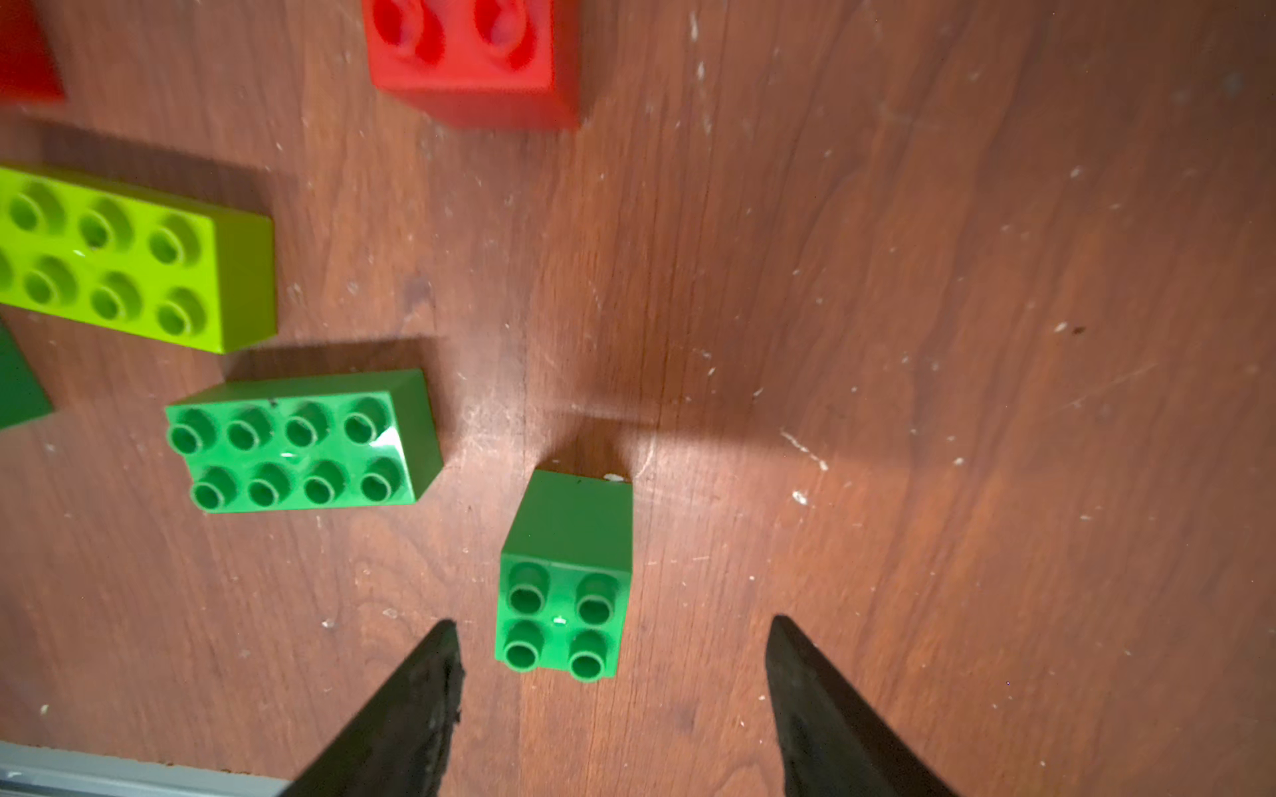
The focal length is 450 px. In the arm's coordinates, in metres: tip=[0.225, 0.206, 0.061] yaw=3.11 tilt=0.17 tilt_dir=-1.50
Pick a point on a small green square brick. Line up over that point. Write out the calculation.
Small green square brick: at (566, 572)
Spot straight below the gripper: (620, 606)
Gap right in the image: about -0.013 m
Gap up in the image: about 0.007 m
Image right, in the arm's axes = (cos(yaw), sin(yaw)) = (cos(3.11), sin(3.11)) = (-1.000, 0.032)
Image up, in the arm's axes = (-sin(yaw), cos(yaw)) = (-0.032, -1.000)
Move = gap right * image right + gap up * image up = -0.013 * (-1.000, 0.032) + 0.007 * (-0.032, -1.000) = (0.013, -0.007) m
Target = tip + move = (0.225, 0.206) + (0.013, -0.007) = (0.238, 0.199) m
Distance to move = sqrt(0.013^2 + (-0.007)^2) = 0.015 m
Lined up before the move (within 0.02 m)? 0.015 < 0.02, so yes
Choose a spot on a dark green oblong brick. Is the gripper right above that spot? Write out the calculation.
Dark green oblong brick: at (304, 443)
Spot straight below the gripper: (620, 606)
Gap right in the image: about -0.084 m
Gap up in the image: about 0.029 m
Image right, in the arm's axes = (cos(yaw), sin(yaw)) = (cos(3.11), sin(3.11)) = (-1.000, 0.032)
Image up, in the arm's axes = (-sin(yaw), cos(yaw)) = (-0.032, -1.000)
Move = gap right * image right + gap up * image up = -0.084 * (-1.000, 0.032) + 0.029 * (-0.032, -1.000) = (0.083, -0.032) m
Target = tip + move = (0.225, 0.206) + (0.083, -0.032) = (0.308, 0.174) m
Distance to move = sqrt(0.083^2 + (-0.032)^2) = 0.089 m
Lined up (within 0.02 m)? 0.089 >= 0.02, so no
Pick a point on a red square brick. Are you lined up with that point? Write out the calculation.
Red square brick: at (476, 61)
Spot straight below the gripper: (620, 606)
Gap right in the image: about -0.026 m
Gap up in the image: about 0.104 m
Image right, in the arm's axes = (cos(yaw), sin(yaw)) = (cos(3.11), sin(3.11)) = (-1.000, 0.032)
Image up, in the arm's axes = (-sin(yaw), cos(yaw)) = (-0.032, -1.000)
Move = gap right * image right + gap up * image up = -0.026 * (-1.000, 0.032) + 0.104 * (-0.032, -1.000) = (0.023, -0.105) m
Target = tip + move = (0.225, 0.206) + (0.023, -0.105) = (0.248, 0.101) m
Distance to move = sqrt(0.023^2 + (-0.105)^2) = 0.107 m
Lined up (within 0.02 m)? 0.107 >= 0.02, so no
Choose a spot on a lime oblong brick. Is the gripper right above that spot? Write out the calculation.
Lime oblong brick: at (131, 254)
Spot straight below the gripper: (620, 606)
Gap right in the image: about -0.118 m
Gap up in the image: about 0.073 m
Image right, in the arm's axes = (cos(yaw), sin(yaw)) = (cos(3.11), sin(3.11)) = (-1.000, 0.032)
Image up, in the arm's axes = (-sin(yaw), cos(yaw)) = (-0.032, -1.000)
Move = gap right * image right + gap up * image up = -0.118 * (-1.000, 0.032) + 0.073 * (-0.032, -1.000) = (0.116, -0.077) m
Target = tip + move = (0.225, 0.206) + (0.116, -0.077) = (0.341, 0.129) m
Distance to move = sqrt(0.116^2 + (-0.077)^2) = 0.139 m
Lined up (within 0.02 m)? 0.139 >= 0.02, so no
